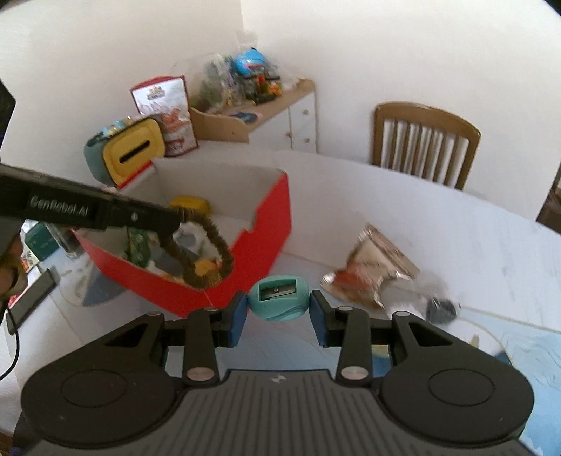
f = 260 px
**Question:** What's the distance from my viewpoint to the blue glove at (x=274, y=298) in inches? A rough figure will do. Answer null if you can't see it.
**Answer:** null

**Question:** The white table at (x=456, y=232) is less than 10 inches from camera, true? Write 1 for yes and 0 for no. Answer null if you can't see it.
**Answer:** 0

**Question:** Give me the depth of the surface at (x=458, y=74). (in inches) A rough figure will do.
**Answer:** 28 inches.

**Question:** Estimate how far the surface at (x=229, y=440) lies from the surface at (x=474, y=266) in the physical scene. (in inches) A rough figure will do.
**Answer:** 17 inches.

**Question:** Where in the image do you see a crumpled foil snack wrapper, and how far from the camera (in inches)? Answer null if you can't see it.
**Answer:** (x=373, y=268), 12 inches

